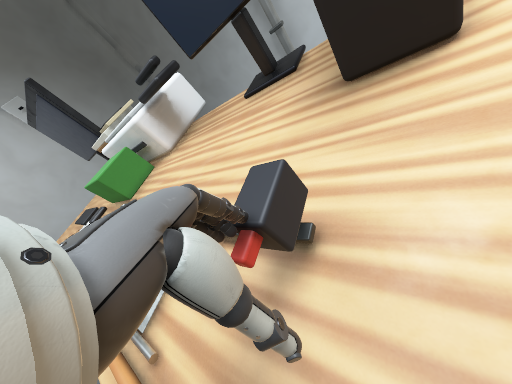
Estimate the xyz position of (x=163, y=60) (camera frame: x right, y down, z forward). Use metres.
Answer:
(-1.397, -1.986, 3.013)

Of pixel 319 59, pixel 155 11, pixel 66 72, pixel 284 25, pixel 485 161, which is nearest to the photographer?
pixel 485 161

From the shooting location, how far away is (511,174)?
179mm

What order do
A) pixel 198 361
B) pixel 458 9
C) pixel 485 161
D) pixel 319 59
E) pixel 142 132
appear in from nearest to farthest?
pixel 485 161 < pixel 198 361 < pixel 458 9 < pixel 319 59 < pixel 142 132

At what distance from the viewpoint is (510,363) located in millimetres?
126

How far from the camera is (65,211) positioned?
2.543 meters

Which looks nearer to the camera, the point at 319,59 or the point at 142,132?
the point at 319,59

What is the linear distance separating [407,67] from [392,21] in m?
0.076

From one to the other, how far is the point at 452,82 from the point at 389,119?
8.2 cm

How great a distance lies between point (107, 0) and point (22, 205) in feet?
8.960

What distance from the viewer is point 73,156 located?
2649 mm

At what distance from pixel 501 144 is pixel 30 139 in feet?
12.133

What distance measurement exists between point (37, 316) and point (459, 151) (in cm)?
32.0

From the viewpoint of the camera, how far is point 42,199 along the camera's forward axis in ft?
7.889

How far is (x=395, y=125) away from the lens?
0.287m

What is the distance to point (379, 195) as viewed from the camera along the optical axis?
0.241 meters

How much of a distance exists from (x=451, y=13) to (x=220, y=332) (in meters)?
0.560

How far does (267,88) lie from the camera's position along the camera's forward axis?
726 mm

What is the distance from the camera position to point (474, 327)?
14.3cm

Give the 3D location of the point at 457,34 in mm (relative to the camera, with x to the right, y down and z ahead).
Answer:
(319, -250, 316)

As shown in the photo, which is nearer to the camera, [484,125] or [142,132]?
[484,125]

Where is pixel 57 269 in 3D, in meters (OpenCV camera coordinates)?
(-0.036, 0.014, 0.037)
